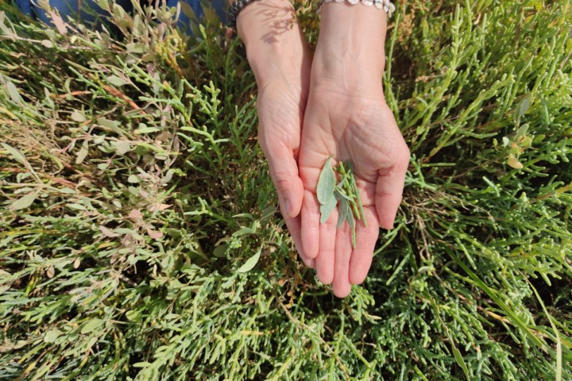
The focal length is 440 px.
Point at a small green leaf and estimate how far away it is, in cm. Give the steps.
Pixel: (326, 183)
Edge pixels: (322, 204), (330, 156)
Size in pixels = sqrt((330 - 322)**2 + (204 - 156)**2) = 49 px
True size ~ 3.9 cm
Depth = focal length * true size / size in pixels = 440 * 3.9 / 49 = 35.0 cm
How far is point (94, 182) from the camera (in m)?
0.386
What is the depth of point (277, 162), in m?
0.348
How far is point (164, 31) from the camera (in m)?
0.353
